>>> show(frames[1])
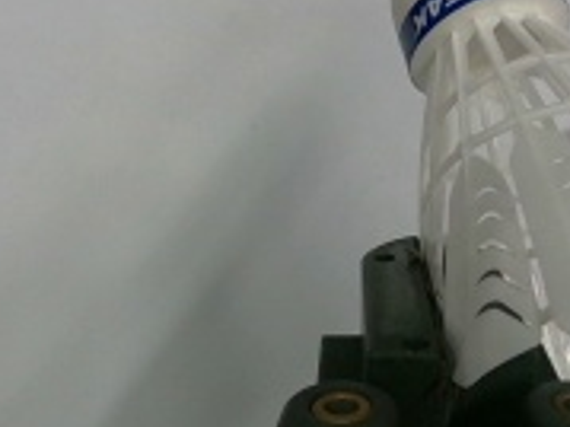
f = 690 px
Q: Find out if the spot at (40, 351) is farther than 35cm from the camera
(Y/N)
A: N
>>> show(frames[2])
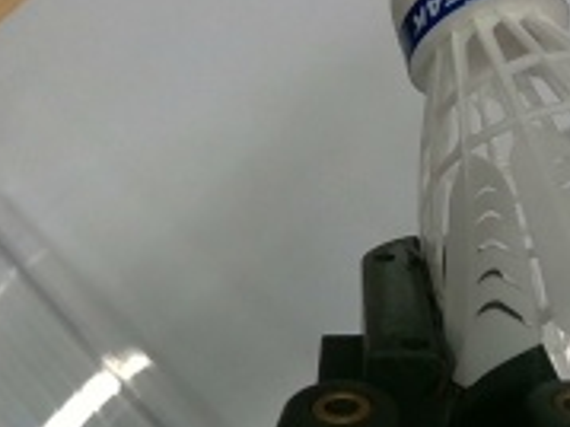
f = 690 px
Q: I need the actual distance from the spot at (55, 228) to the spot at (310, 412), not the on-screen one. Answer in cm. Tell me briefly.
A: Close to 24.9cm.
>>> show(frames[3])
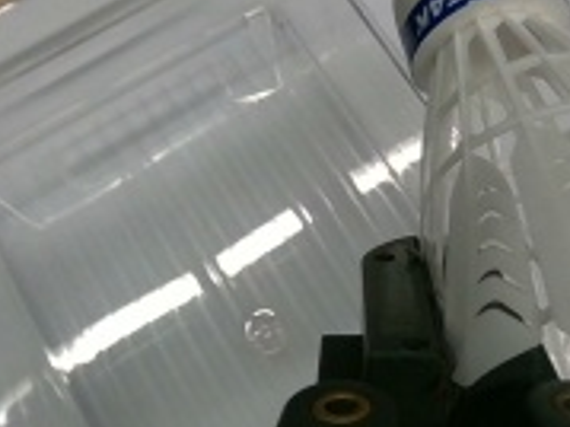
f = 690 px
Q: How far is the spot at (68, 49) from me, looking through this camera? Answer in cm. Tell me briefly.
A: Looks like 30.9cm.
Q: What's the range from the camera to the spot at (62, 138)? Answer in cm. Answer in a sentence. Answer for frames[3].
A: It's about 29.7cm away.
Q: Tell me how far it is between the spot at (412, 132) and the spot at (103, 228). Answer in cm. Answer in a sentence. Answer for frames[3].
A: My estimate is 12.9cm.
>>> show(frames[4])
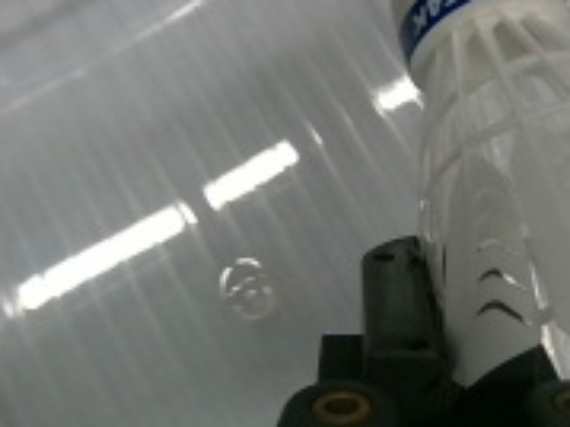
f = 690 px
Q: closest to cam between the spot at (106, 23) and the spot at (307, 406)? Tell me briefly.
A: The spot at (307, 406).
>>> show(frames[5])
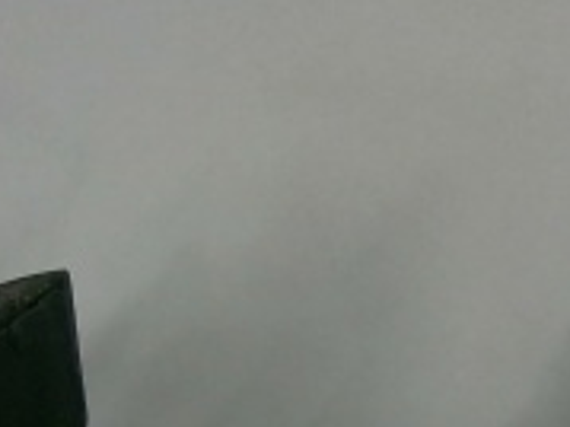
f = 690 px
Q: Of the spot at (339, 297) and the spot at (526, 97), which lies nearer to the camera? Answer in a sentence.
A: It's the spot at (339, 297).
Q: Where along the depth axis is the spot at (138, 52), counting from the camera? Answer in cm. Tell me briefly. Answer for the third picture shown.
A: 30.5cm, roughly.
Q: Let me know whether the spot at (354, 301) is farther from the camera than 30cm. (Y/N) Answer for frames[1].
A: N
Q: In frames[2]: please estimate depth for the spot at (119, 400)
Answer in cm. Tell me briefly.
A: 27.5cm, roughly.
